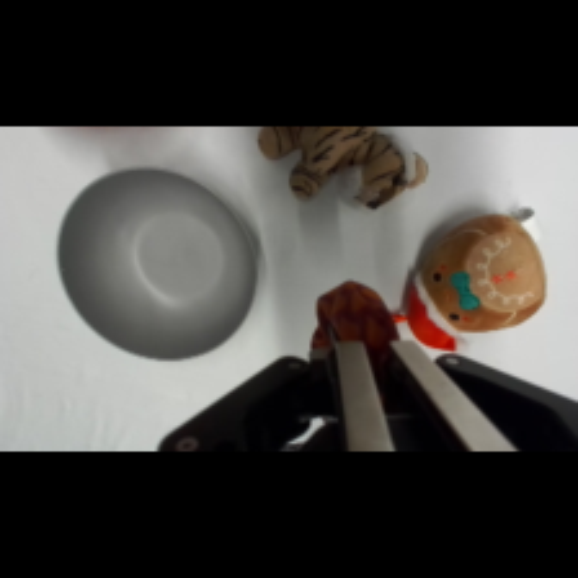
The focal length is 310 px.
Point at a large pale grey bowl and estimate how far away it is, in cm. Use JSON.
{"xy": [153, 261], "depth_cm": 33.5}
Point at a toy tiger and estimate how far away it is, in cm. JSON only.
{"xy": [388, 171], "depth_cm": 26.2}
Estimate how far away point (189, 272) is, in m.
0.339
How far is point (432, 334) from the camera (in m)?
0.316
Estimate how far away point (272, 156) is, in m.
0.291
